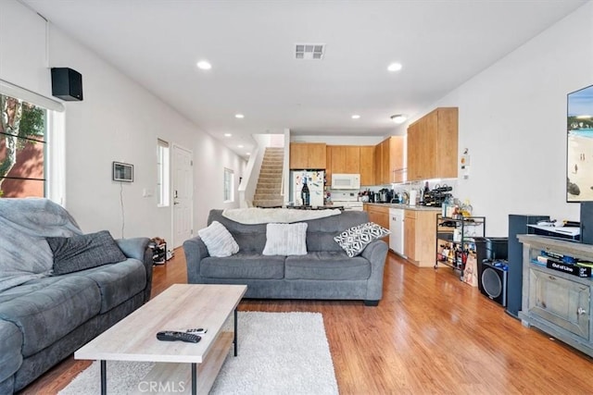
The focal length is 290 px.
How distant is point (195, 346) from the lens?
1288 millimetres

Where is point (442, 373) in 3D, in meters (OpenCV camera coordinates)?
(0.91, 1.10, 1.79)

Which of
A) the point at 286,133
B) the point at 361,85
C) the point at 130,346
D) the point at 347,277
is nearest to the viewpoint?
the point at 130,346

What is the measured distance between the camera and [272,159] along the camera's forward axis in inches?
398

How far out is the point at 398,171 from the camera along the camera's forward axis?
19.6 ft

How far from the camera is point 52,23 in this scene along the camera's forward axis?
274 cm

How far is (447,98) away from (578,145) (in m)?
2.41

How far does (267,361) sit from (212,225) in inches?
66.8

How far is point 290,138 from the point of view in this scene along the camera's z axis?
7.57 m

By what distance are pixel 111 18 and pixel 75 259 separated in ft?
7.11

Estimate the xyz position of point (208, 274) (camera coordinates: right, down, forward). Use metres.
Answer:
(-0.89, 0.77, 2.89)

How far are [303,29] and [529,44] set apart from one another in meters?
2.36

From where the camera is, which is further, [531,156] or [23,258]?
[531,156]

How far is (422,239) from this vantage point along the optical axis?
4.35m

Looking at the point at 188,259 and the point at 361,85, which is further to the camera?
the point at 361,85

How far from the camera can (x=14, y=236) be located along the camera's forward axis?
2.08m

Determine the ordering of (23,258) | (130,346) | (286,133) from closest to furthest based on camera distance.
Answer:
(130,346)
(23,258)
(286,133)

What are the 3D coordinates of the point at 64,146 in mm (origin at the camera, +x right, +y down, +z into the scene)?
(-2368, -520, 2926)

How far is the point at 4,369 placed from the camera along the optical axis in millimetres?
1380

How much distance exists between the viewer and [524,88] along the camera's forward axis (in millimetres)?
3047

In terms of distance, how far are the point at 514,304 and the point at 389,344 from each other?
1.38 meters

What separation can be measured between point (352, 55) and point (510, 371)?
10.3 ft

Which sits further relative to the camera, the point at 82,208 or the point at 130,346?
the point at 82,208
